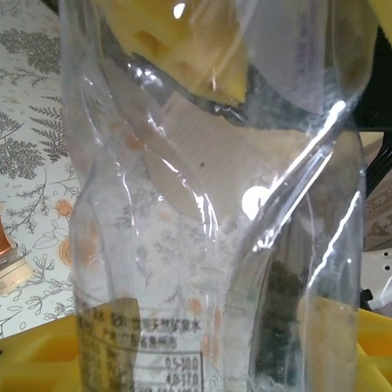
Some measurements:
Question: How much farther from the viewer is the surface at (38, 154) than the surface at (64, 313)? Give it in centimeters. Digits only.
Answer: 8.0

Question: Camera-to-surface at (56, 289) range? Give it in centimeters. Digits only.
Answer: 32.1

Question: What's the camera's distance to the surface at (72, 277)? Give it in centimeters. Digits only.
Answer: 33.5

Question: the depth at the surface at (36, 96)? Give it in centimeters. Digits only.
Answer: 44.0

